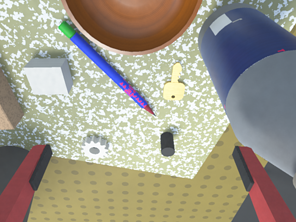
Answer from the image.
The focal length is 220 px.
* **the bottle horizontal side vs hand:** Right
* **the gear horizontal side vs hand:** Left
* **the pen horizontal side vs hand:** Left
* **the key horizontal side vs hand:** Right
